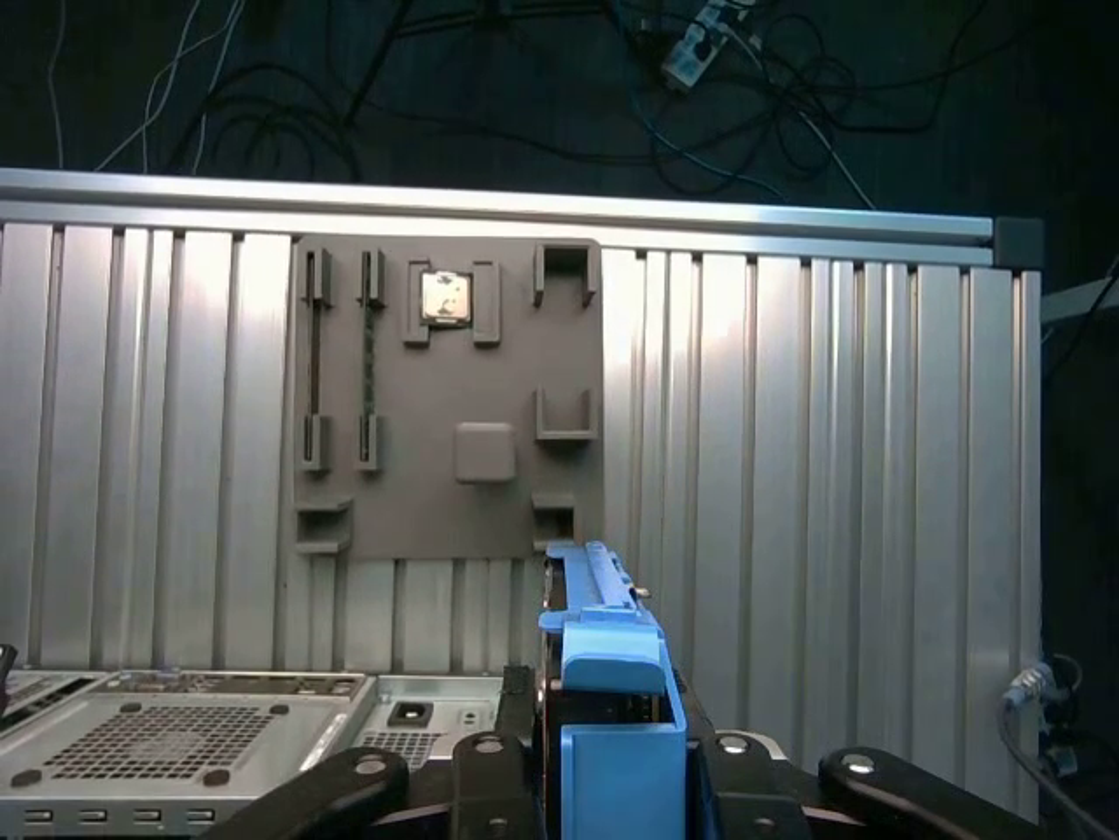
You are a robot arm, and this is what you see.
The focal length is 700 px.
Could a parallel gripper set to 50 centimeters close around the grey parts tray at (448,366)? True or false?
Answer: True
